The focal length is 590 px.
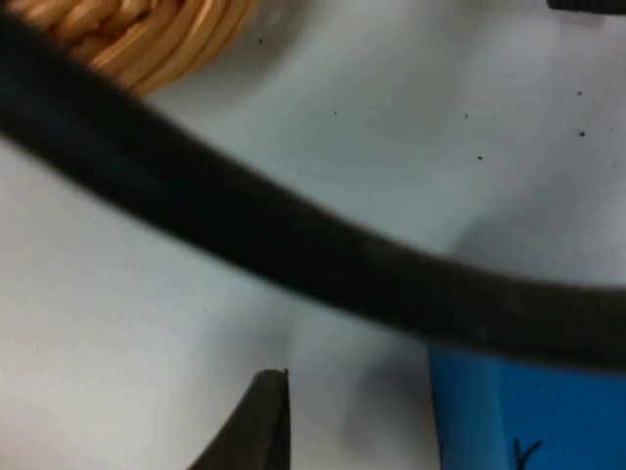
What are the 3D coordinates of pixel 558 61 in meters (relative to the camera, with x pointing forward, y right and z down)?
(0.166, 0.068, -0.053)

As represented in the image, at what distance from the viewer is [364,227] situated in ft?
0.51

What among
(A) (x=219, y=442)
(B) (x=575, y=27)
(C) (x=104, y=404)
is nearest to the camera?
(A) (x=219, y=442)

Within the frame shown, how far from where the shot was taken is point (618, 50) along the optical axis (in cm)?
16.7

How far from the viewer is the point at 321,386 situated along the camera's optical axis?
14.9 cm

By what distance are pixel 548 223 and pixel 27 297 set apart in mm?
134

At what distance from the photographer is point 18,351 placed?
147mm

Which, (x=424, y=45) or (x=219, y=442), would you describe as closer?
(x=219, y=442)

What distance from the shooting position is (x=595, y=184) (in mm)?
161

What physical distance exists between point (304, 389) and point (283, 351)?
0.01 metres

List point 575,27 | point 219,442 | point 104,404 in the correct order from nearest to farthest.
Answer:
1. point 219,442
2. point 104,404
3. point 575,27

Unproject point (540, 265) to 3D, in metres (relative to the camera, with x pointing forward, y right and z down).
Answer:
(0.157, 0.060, 0.004)

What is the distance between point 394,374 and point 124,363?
0.07 m

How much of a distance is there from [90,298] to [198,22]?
0.273 feet

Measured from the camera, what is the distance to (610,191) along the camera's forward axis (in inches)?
6.33

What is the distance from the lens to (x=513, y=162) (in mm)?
161

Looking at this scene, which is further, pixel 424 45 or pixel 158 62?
pixel 424 45

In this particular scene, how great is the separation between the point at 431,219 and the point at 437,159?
17 mm

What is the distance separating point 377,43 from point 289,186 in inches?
1.86

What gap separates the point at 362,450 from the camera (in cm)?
14.7

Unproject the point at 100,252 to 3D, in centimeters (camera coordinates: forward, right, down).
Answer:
(15.2, -5.4, 0.0)

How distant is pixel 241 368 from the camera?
149 mm

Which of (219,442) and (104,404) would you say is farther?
(104,404)
